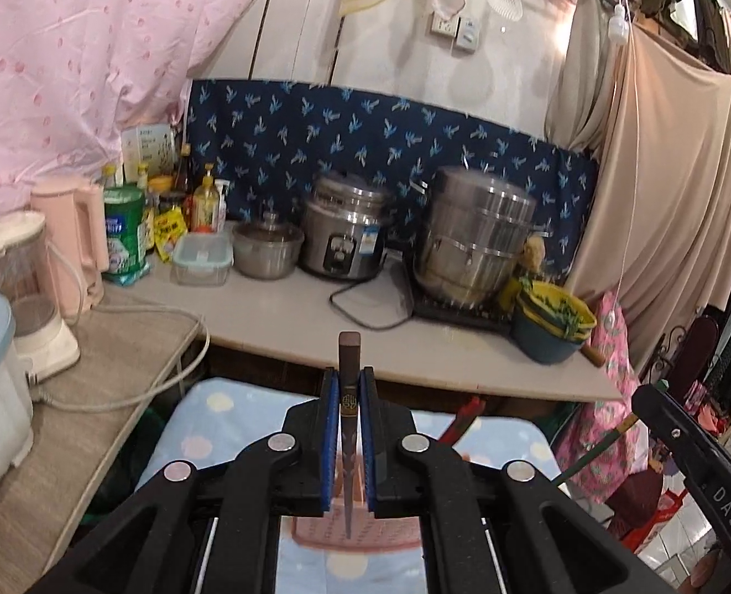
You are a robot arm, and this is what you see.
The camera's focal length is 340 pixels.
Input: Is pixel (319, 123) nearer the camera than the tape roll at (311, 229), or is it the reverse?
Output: no tape roll visible
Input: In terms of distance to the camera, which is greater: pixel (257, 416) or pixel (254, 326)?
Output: pixel (254, 326)
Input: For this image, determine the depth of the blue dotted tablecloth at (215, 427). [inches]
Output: 18.4 inches
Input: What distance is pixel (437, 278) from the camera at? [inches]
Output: 32.7 inches
